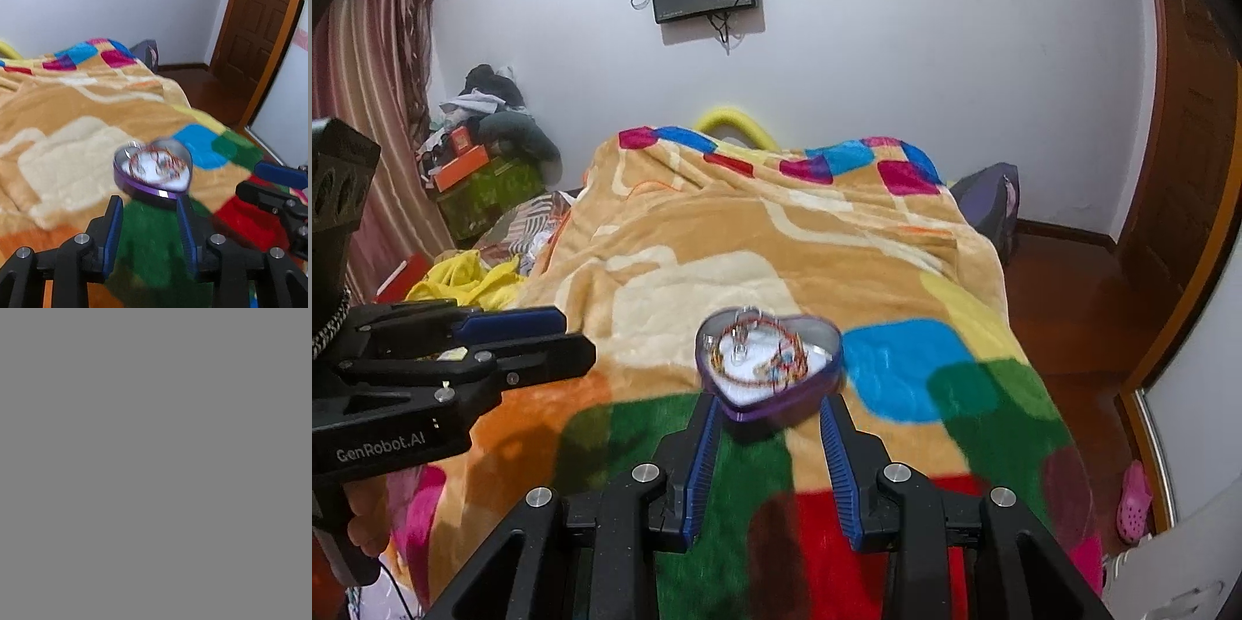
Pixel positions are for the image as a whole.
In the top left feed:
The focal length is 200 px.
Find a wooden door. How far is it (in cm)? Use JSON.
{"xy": [261, 13], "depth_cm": 127.7}
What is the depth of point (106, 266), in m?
0.068
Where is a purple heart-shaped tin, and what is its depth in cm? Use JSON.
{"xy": [154, 187], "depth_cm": 21.2}
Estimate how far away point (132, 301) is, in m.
0.140
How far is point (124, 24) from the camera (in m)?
1.307
